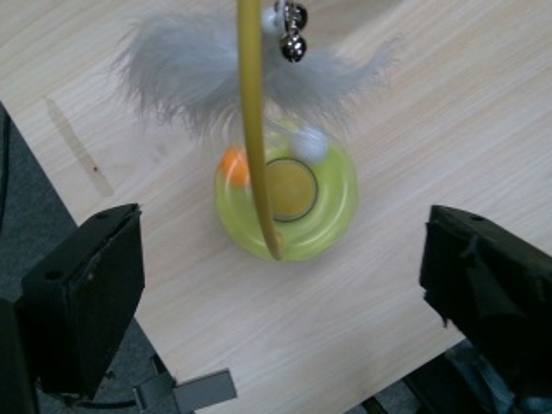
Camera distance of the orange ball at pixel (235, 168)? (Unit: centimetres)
Close to 21.8 centimetres.
